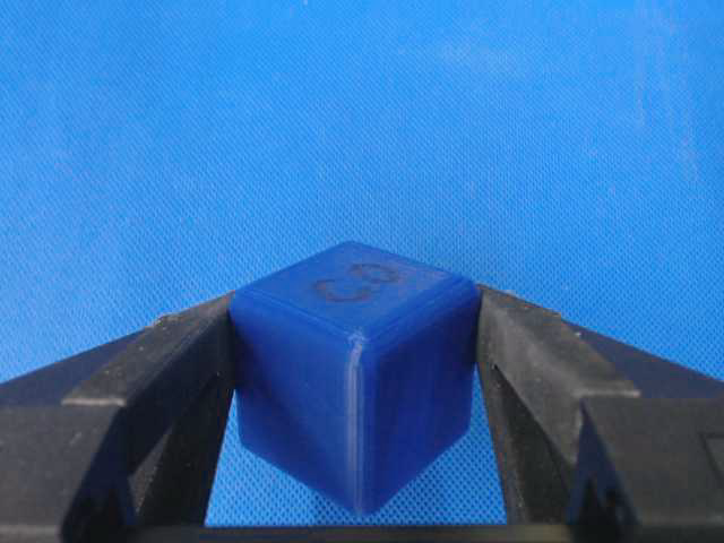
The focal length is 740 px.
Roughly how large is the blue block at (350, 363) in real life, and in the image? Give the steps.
Real span ≈ 5.4 cm
Edges: (339, 501), (360, 245)
Apparent span = √((360 − 339)² + (501 − 245)²) = 257 px
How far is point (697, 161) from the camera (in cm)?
22.6
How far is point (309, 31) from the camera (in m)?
0.232
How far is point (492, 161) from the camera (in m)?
0.221
